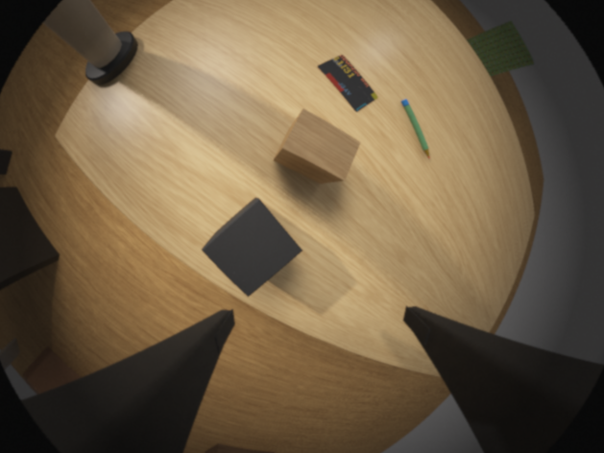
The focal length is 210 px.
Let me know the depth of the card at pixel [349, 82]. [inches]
about 9 inches

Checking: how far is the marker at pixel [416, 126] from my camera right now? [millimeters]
about 262 millimeters

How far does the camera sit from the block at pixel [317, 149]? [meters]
about 0.17 meters

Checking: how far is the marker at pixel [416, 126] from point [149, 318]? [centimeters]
about 130 centimeters

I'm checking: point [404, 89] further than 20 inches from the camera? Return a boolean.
false

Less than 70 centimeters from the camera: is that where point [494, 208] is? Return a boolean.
true

